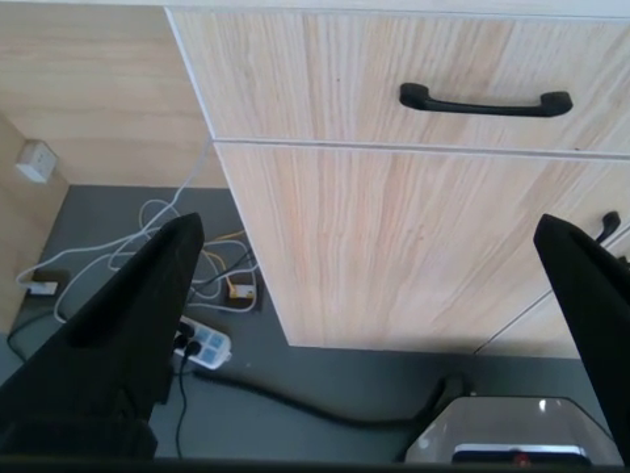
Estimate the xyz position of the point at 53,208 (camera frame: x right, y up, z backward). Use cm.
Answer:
(-67.3, 7.2, -118.0)

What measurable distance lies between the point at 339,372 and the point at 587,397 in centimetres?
56.9

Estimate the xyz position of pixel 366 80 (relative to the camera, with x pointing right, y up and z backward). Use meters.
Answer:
(0.038, 0.113, -0.319)

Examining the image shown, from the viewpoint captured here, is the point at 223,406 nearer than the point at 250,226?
No

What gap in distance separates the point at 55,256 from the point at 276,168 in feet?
3.122

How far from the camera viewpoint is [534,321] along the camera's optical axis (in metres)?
0.764

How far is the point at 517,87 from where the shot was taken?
12.40 inches

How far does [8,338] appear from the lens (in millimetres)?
1065

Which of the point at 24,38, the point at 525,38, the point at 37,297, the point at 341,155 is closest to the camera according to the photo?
the point at 525,38

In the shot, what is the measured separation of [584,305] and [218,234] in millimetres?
1093

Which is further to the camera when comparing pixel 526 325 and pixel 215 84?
pixel 526 325

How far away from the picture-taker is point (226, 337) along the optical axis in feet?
3.409

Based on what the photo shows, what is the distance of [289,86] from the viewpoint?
329 millimetres

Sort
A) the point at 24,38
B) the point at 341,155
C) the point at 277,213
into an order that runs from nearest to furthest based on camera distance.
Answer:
1. the point at 341,155
2. the point at 277,213
3. the point at 24,38

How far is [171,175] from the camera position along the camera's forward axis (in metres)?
1.170

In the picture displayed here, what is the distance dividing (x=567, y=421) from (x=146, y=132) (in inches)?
41.26

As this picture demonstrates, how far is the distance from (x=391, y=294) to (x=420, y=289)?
0.048 metres

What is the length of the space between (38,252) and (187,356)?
0.477m

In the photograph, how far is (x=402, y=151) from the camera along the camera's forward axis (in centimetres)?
38.6

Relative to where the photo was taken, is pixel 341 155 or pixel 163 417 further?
pixel 163 417

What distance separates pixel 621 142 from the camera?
0.356 metres

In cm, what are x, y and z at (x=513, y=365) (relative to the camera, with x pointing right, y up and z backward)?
(46.6, -30.3, -100.0)

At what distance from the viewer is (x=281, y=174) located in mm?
426
